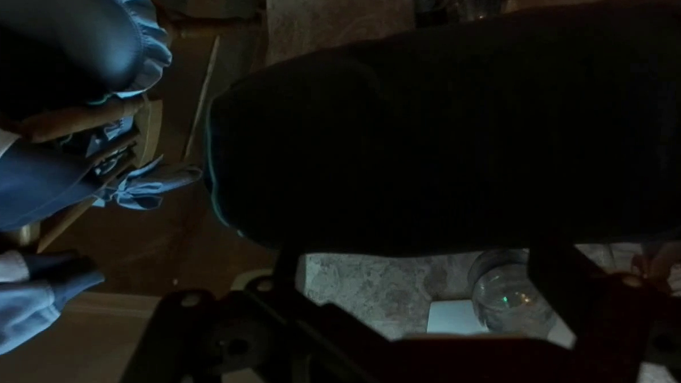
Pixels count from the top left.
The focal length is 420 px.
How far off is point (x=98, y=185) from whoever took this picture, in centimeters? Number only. 45.7
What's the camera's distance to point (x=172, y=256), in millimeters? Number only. 1156
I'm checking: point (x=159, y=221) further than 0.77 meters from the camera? yep
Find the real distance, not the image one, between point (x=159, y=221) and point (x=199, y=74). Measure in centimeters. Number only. 43.5
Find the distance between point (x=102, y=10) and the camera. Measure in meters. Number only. 0.541
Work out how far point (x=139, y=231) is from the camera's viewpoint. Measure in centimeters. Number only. 115.6
